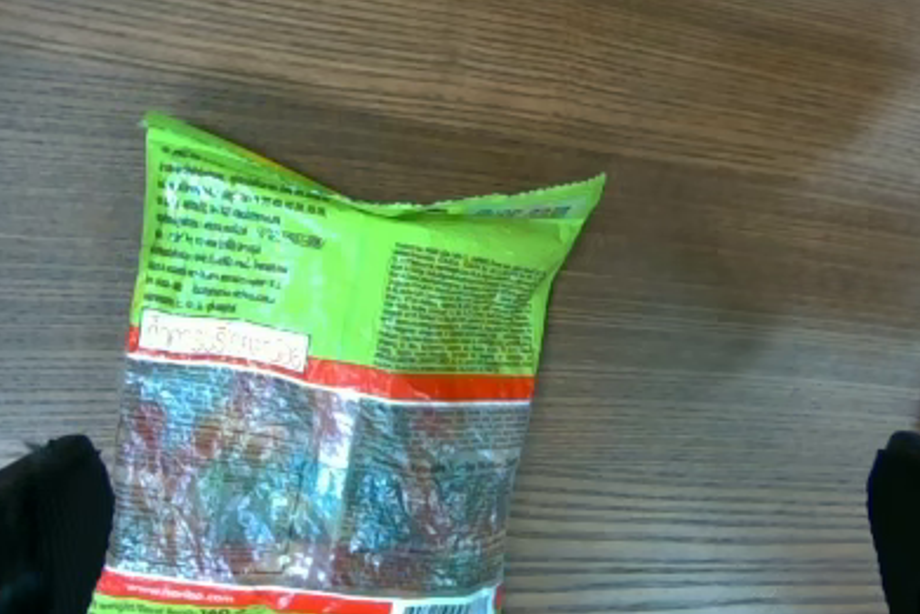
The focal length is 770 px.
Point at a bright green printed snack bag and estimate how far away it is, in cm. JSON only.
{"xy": [337, 314], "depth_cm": 22.9}
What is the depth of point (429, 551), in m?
0.243
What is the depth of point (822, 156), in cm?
30.6
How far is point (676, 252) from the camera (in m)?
0.291
